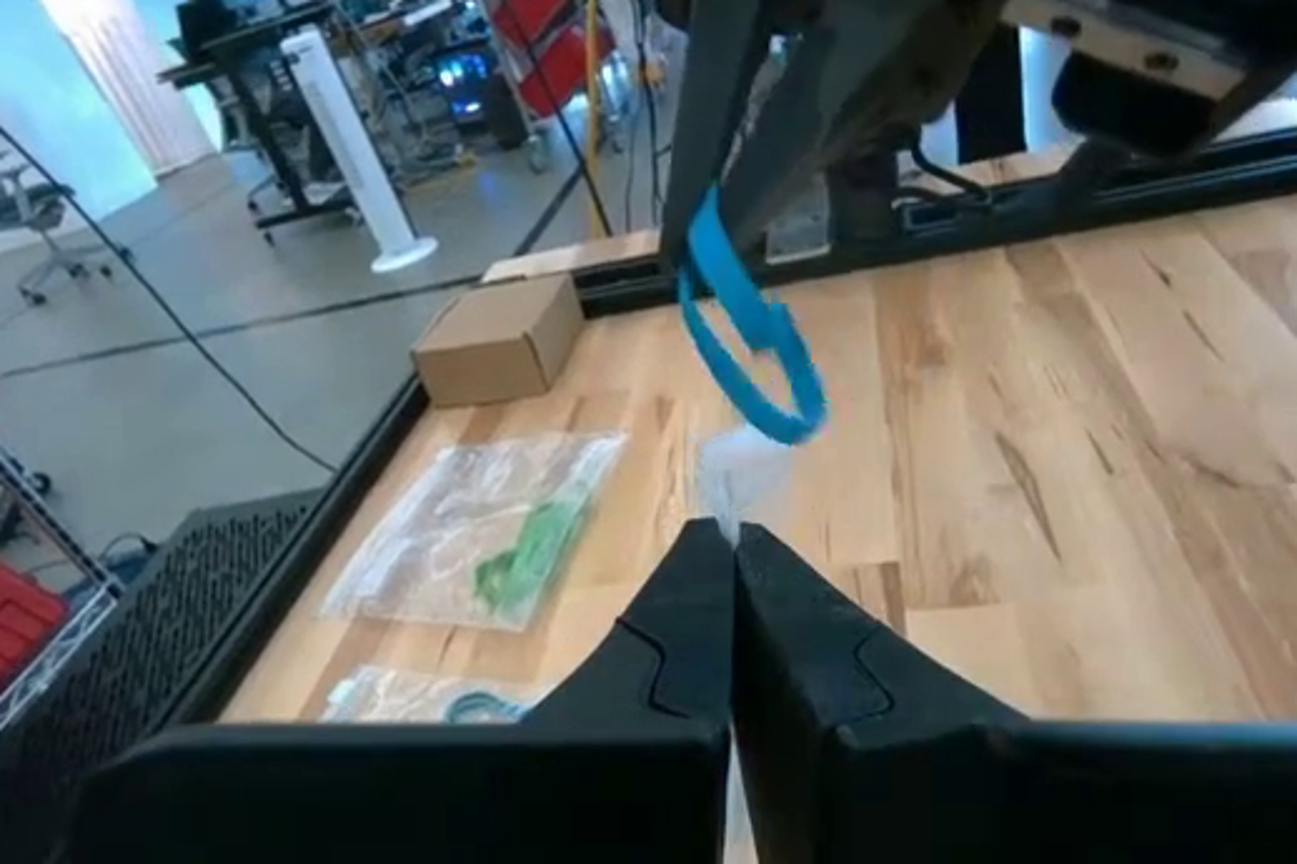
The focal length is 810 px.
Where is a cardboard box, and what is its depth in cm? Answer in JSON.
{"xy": [492, 351], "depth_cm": 61.5}
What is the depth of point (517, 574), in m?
0.442
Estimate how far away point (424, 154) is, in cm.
411.5
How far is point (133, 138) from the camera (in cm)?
428.5
